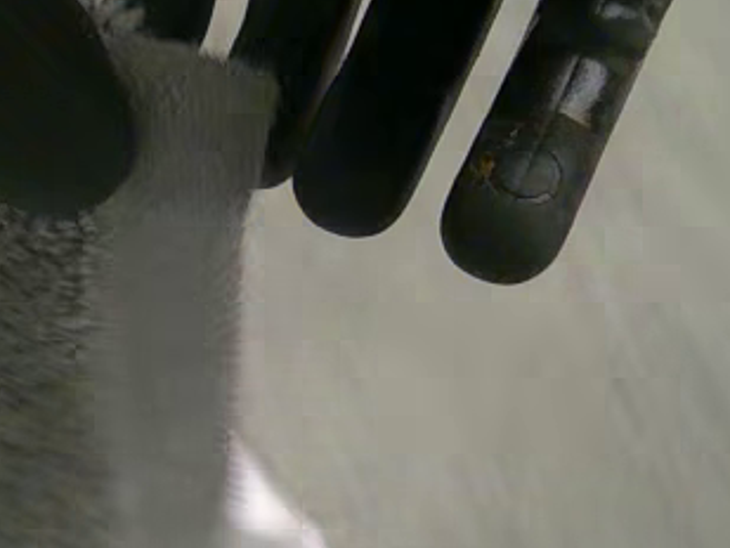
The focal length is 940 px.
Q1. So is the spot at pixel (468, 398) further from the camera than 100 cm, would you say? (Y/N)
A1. N

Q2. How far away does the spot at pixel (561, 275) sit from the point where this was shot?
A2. Approximately 57 cm

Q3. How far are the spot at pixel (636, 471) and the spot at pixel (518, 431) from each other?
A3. Approximately 7 cm

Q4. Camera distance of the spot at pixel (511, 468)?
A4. Approximately 60 cm

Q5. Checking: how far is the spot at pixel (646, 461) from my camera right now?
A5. Approximately 59 cm

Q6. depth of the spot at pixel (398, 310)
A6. Approximately 58 cm

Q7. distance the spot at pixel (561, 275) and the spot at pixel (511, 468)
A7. Approximately 12 cm

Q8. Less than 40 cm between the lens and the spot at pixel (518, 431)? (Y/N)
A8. N

